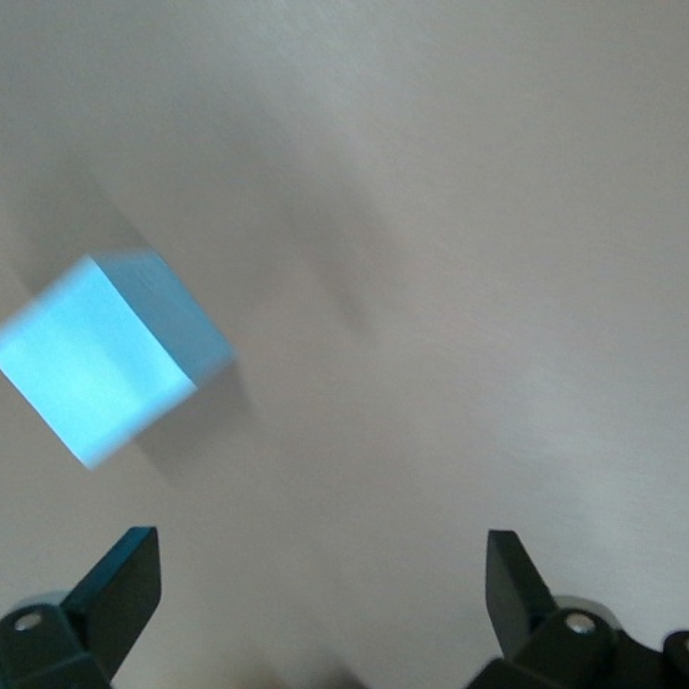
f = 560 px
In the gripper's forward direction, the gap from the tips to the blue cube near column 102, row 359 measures 0.055 m.
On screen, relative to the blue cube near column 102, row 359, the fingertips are lower.
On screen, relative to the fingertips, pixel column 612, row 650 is lower.
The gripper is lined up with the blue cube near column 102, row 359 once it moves 0.089 m to the left and 0.054 m up.
